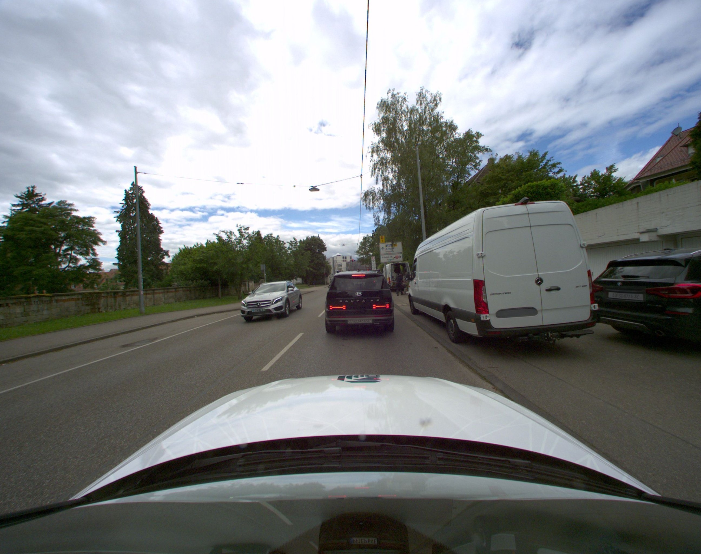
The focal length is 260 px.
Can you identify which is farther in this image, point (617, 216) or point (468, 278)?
point (617, 216)

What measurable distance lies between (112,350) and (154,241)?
47.1 metres

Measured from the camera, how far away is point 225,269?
22.4 meters

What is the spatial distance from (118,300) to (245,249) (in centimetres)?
972

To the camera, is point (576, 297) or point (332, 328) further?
point (332, 328)

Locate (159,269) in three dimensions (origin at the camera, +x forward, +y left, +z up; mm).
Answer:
(48011, 35765, 1016)

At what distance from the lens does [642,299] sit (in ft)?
14.1

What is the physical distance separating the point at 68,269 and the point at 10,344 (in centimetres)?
4984

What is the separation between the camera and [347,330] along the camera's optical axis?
6.61 metres

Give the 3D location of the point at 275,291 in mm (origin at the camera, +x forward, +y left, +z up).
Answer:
(11370, 3481, -700)

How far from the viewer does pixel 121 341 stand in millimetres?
8416

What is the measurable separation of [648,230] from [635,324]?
6.18m

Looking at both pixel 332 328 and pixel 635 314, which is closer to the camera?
pixel 635 314

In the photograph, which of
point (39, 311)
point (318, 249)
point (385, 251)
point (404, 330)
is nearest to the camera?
point (404, 330)

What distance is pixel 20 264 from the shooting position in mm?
35288

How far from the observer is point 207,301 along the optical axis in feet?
76.1

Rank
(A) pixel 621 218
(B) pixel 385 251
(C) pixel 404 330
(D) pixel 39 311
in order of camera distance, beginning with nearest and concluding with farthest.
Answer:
(C) pixel 404 330, (A) pixel 621 218, (D) pixel 39 311, (B) pixel 385 251

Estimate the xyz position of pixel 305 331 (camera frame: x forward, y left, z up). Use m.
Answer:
(7.49, 1.43, -1.58)

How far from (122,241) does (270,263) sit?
31.5m

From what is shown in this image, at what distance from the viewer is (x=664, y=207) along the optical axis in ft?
25.7

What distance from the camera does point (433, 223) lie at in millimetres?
18530

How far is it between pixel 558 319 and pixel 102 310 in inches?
860

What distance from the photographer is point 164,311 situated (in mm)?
15452
